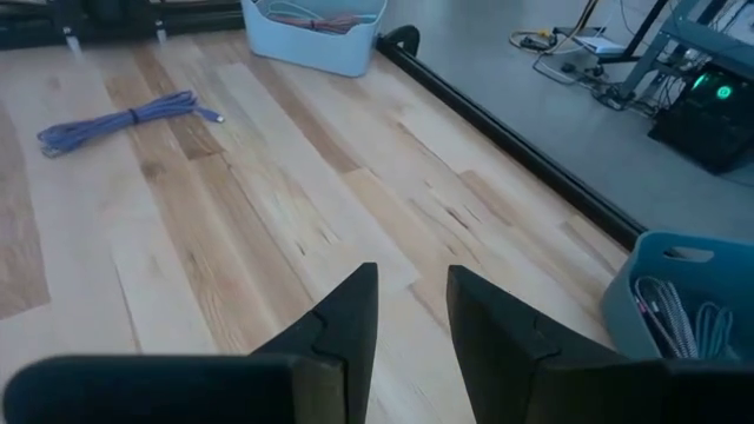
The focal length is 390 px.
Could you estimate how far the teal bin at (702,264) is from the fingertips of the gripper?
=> 0.370 metres
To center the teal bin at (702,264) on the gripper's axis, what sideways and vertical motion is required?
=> 0.283 metres to the right, 0.108 metres down
